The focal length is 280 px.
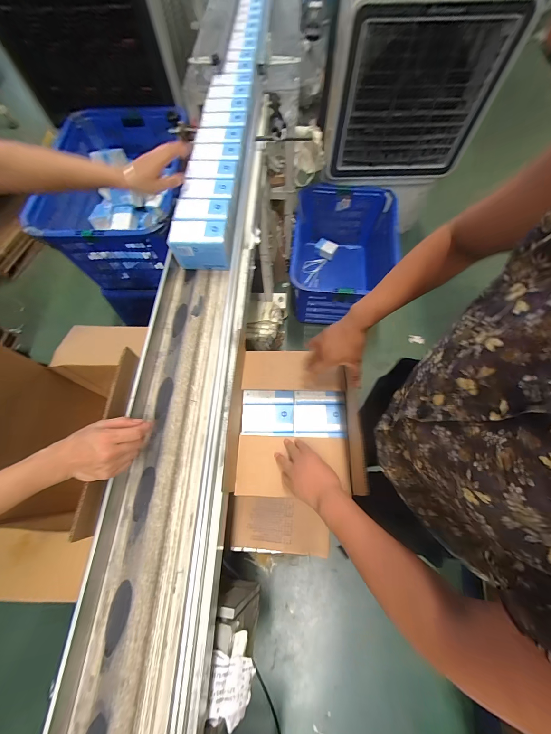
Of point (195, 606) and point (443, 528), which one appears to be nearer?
point (443, 528)

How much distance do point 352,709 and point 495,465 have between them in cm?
147.5

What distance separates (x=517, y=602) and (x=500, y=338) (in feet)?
0.65

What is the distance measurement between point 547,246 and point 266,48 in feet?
4.29

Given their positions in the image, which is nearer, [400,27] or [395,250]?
[400,27]

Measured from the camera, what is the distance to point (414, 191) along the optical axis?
1.63 metres

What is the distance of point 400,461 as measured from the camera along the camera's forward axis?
0.37m

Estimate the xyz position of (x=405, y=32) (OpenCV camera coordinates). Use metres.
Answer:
(0.491, -1.261, 1.044)

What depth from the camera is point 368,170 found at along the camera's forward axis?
4.892 feet

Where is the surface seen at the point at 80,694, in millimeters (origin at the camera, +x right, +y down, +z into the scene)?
(-278, 468, 396)

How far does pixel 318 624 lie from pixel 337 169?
211.4 cm

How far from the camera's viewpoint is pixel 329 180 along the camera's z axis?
1.52m

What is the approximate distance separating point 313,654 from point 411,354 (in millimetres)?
1479

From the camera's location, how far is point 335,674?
3.616ft

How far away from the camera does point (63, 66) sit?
1083 mm

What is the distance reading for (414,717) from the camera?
1.05 meters

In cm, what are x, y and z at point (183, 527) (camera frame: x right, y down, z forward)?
(-15.7, 27.3, 47.3)

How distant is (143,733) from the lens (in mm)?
382

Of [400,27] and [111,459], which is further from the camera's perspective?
[400,27]

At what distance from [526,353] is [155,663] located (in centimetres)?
60.6

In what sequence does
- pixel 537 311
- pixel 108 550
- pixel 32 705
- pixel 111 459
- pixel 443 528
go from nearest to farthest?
pixel 537 311 → pixel 443 528 → pixel 111 459 → pixel 108 550 → pixel 32 705

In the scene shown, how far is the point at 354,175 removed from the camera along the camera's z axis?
4.963 ft

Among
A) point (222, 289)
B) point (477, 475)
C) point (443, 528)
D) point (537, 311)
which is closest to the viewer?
point (537, 311)
